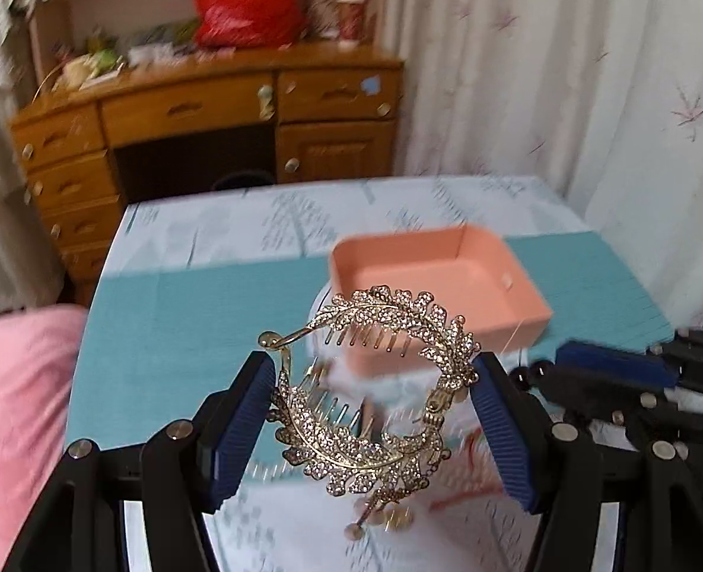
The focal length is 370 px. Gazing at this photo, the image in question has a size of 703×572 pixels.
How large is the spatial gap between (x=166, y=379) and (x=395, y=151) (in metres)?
0.959

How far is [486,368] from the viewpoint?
0.339 ft

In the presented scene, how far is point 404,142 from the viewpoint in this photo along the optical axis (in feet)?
3.226

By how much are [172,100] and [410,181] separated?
68.7 cm

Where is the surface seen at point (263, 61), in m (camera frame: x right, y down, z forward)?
(-0.231, -0.564, 0.783)

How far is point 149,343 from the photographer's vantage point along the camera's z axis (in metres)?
0.299

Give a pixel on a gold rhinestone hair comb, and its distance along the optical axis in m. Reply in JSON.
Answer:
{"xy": [370, 397], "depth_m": 0.280}

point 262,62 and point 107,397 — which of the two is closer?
point 107,397

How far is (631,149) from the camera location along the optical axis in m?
0.356

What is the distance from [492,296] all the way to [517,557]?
0.254 m

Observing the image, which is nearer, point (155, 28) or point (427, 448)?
point (427, 448)

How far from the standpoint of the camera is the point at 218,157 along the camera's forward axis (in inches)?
37.86

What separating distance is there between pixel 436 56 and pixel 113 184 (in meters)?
0.943

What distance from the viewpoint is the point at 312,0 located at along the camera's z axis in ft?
3.179

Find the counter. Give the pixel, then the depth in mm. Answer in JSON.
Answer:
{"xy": [228, 243], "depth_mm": 396}

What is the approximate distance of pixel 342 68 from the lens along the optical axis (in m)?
0.825

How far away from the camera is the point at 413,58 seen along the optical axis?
32.33 inches

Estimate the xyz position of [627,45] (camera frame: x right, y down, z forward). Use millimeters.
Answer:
(381, -328, 311)

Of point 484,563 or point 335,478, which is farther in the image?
point 484,563
